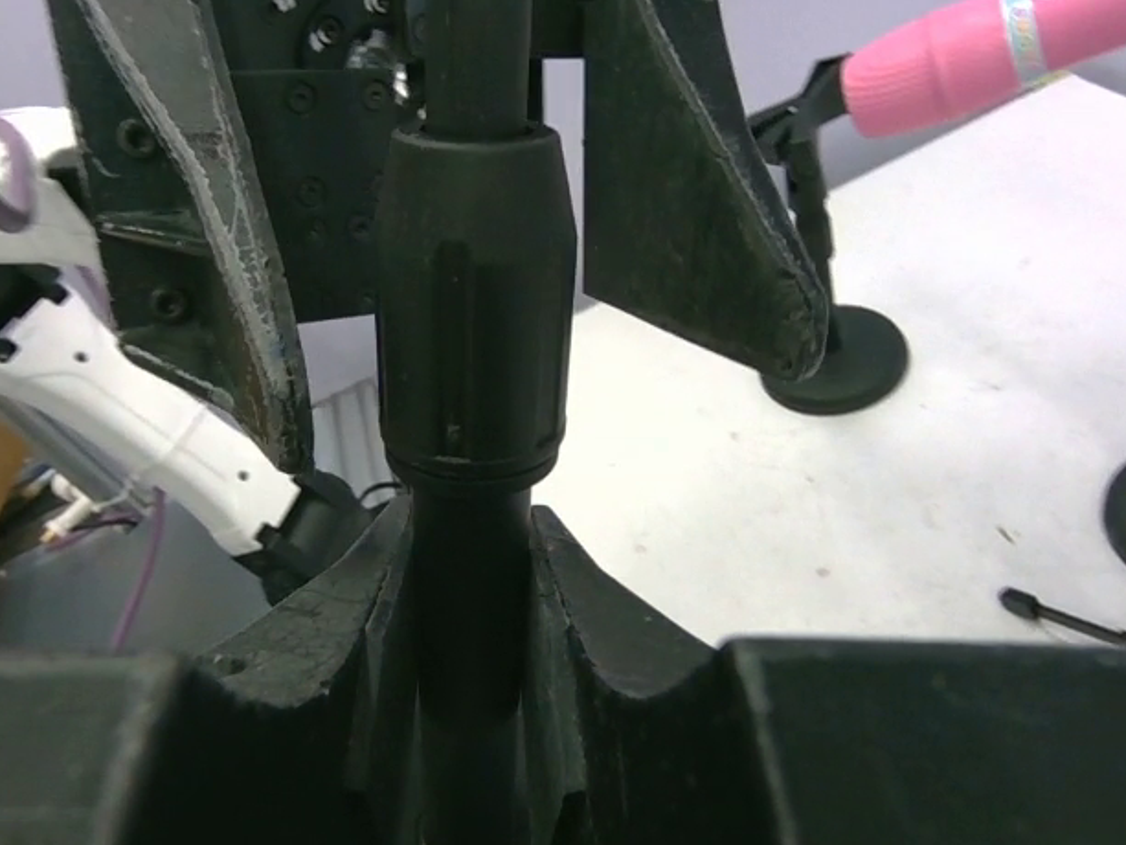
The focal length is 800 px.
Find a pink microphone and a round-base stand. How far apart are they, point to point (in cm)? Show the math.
Pink microphone: pixel (965, 56), depth: about 30.5 cm
Round-base stand: pixel (856, 377), depth: about 59.8 cm
Offset across the image: about 14.3 cm
Depth offset = 59.8 - 30.5 = 29.3 cm
Distance = sqrt(offset across the image^2 + depth offset^2) = sqrt(14.3^2 + 29.3^2) = 32.6 cm
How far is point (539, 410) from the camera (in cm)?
9.4
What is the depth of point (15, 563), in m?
0.87
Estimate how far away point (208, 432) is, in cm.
50.5
